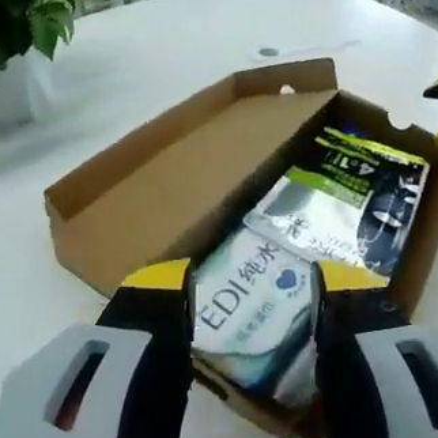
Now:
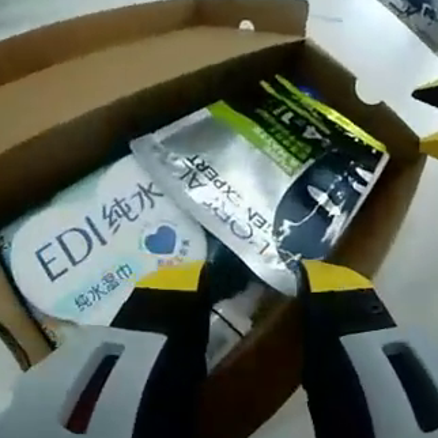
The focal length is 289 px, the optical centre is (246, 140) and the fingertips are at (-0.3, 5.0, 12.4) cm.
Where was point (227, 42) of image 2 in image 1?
[279, 113]
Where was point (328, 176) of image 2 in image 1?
[385, 198]
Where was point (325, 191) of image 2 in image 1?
[386, 211]
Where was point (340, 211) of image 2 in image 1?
[401, 223]
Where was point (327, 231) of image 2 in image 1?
[394, 241]
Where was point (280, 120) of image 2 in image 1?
[340, 167]
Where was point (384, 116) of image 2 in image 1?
[416, 135]
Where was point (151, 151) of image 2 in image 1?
[259, 221]
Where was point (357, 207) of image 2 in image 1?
[412, 216]
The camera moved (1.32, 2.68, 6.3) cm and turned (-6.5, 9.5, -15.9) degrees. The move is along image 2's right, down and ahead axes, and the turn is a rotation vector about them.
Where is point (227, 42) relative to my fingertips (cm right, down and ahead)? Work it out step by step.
In image 1: (279, 113)
Lens distortion: too large to triangulate
Depth ≈ 23.4 cm
Right of the camera ≈ -1.6 cm
Down from the camera ≈ -8.2 cm
Offset = (right, down, depth) - fingertips = (-1.6, -8.2, 23.4) - (-0.3, 5.0, 12.4) = (-1.3, -13.2, 11.0) cm
If I closed now, would that point be between the fingertips? no
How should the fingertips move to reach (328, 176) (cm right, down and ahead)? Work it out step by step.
In image 1: (385, 198)
Lens distortion: too large to triangulate
Depth ≈ 18.3 cm
Right of the camera ≈ 5.4 cm
Down from the camera ≈ 2.3 cm
Offset = (right, down, depth) - fingertips = (5.4, 2.3, 18.3) - (-0.3, 5.0, 12.4) = (5.7, -2.7, 5.9) cm
If I closed now, would that point be between the fingertips? no
